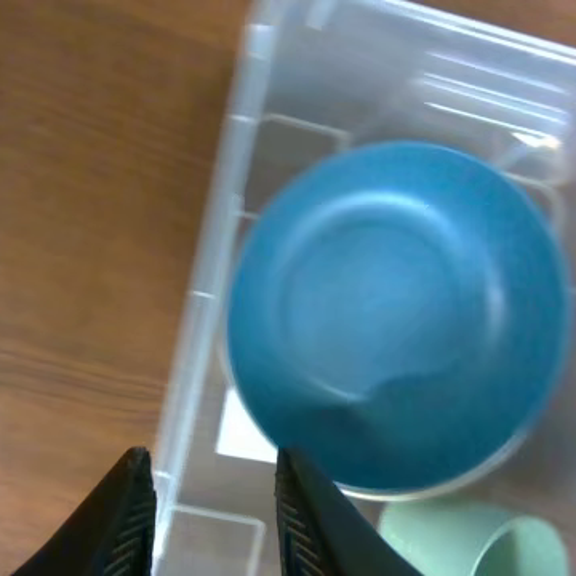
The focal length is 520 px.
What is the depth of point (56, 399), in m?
0.354
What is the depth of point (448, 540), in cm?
32.2
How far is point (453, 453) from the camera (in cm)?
32.0
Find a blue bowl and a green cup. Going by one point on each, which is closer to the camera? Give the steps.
Blue bowl: at (399, 328), depth ≈ 35.1 cm
Green cup: at (460, 536), depth ≈ 31.9 cm
Depths: 31.9 < 35.1
Answer: green cup
